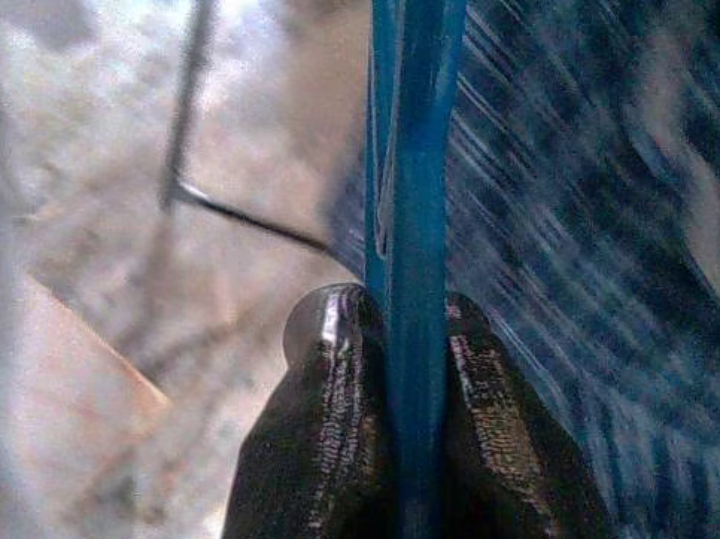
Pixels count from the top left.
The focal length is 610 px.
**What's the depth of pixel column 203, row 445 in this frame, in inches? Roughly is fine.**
about 29 in

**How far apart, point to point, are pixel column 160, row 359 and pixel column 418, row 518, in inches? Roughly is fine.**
about 29 in

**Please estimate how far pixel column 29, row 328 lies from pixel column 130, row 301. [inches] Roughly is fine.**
about 5 in

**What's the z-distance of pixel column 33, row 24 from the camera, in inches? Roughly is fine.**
about 36 in

